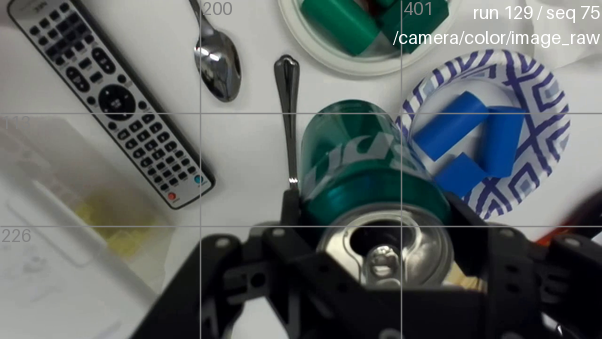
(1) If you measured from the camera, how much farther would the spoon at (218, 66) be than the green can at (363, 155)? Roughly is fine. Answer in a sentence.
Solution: The front-to-back separation from the green can at (363, 155) back to the spoon at (218, 66) is 14 cm.
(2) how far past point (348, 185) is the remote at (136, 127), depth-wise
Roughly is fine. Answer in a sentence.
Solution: From the viewpoint, the remote at (136, 127) is farther than point (348, 185) by approximately 16 cm.
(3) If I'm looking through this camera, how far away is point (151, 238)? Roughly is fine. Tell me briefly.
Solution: Point (151, 238) sits 34 cm from the camera.
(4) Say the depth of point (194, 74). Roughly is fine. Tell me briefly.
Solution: The z-distance from the camera to point (194, 74) is 29 cm.
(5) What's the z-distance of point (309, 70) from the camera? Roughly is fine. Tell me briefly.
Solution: The distance from the camera to point (309, 70) is 30 cm.
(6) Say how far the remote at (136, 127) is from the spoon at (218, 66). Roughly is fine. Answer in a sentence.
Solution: In the real scene, the remote at (136, 127) and the spoon at (218, 66) are separated by 9 cm, point to point.
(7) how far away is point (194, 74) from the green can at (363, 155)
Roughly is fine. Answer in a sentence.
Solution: The distance from the green can at (363, 155) to point (194, 74) is 21 cm.
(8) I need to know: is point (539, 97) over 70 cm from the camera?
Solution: Nope
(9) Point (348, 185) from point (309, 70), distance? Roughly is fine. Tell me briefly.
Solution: The distance separating point (348, 185) and point (309, 70) is roughly 19 cm.
